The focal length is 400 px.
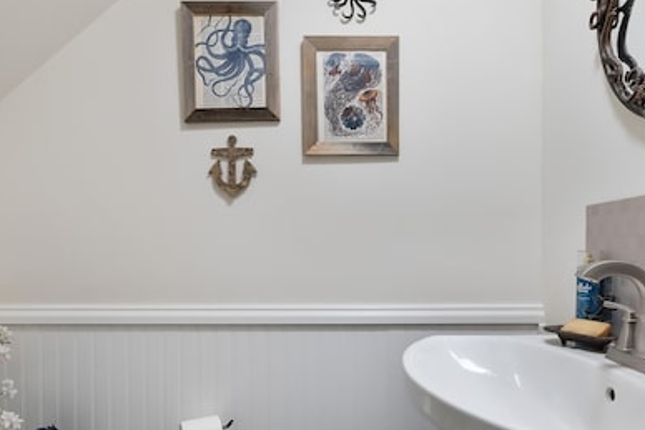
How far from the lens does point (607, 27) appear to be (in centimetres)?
92

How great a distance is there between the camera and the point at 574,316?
1.01 metres

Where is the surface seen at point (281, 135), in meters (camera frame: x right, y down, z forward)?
(-0.12, -0.23, 1.23)

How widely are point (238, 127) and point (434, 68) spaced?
614 mm

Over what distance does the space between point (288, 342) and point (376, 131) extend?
0.68 meters

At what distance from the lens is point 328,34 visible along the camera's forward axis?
1.24 meters

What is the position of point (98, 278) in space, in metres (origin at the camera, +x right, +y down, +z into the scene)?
(-0.67, 0.20, 1.22)

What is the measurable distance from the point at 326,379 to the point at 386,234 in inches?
18.4

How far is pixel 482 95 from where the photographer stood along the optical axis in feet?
4.01

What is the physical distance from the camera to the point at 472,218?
119 cm

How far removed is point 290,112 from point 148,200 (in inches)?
19.8

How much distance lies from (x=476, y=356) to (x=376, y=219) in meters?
0.50

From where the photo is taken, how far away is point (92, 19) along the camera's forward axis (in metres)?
1.28

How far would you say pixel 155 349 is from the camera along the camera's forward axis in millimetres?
1171

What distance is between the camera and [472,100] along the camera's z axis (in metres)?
1.22

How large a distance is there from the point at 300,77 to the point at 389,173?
0.39 m

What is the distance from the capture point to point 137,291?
3.98ft

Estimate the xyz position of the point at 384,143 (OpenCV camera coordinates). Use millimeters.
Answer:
(189, -205, 1207)
